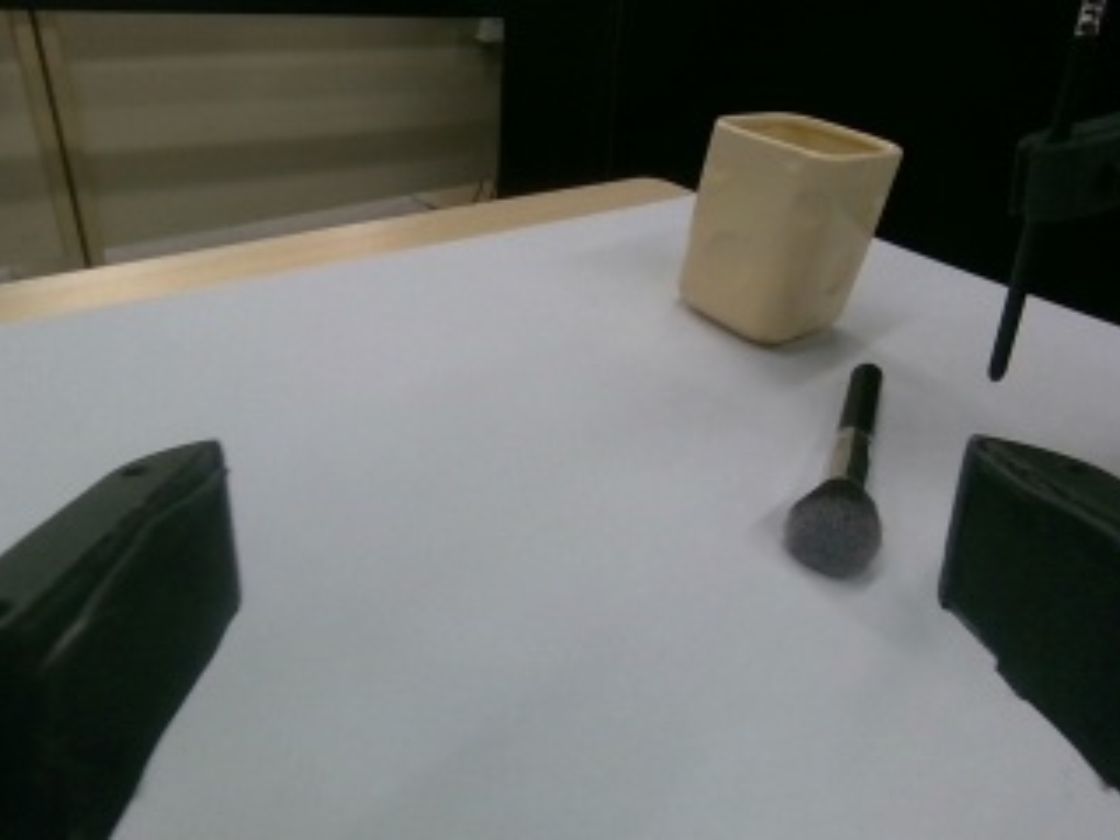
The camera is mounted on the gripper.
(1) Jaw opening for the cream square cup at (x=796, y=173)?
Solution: around 0.097 m
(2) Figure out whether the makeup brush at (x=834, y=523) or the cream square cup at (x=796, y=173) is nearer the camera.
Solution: the makeup brush
